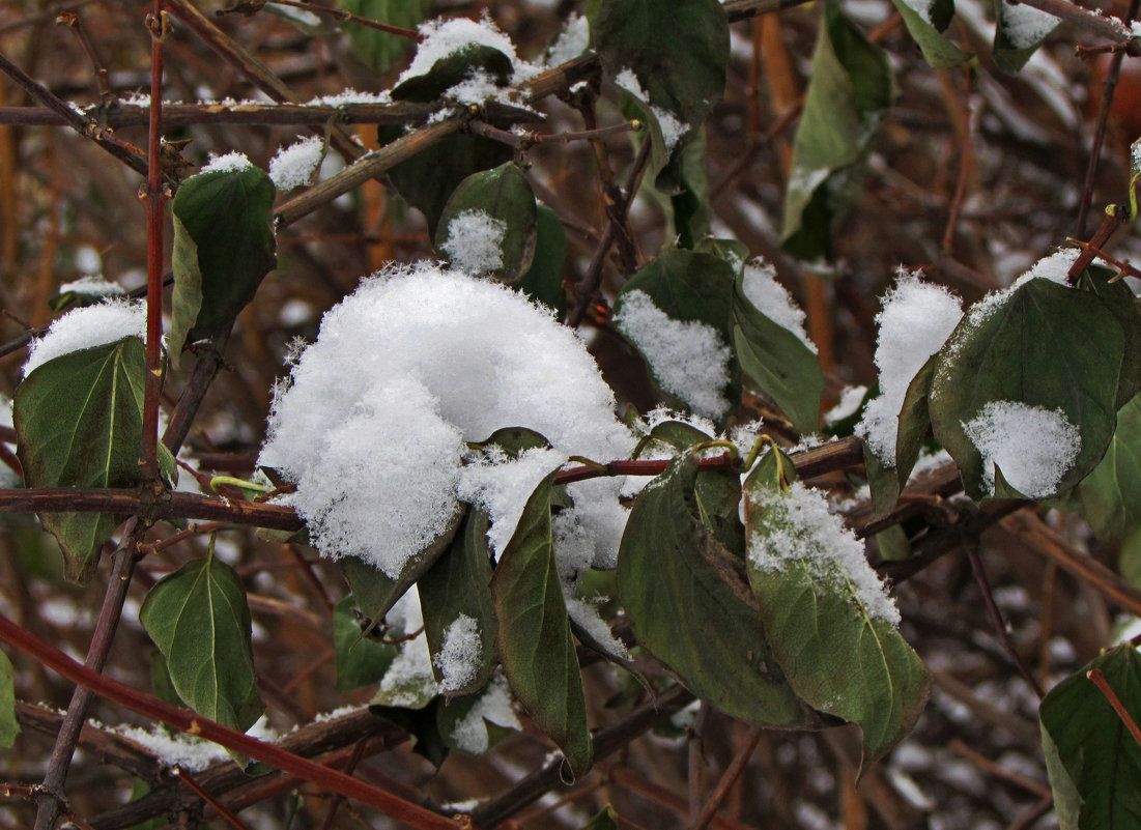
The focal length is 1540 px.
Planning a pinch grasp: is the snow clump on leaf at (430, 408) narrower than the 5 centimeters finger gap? Nope.
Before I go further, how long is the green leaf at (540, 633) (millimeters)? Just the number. 55
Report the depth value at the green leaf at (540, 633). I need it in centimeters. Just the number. 30.4
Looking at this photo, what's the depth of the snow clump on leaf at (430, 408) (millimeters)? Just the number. 338
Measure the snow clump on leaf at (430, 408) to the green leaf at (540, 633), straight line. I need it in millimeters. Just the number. 61
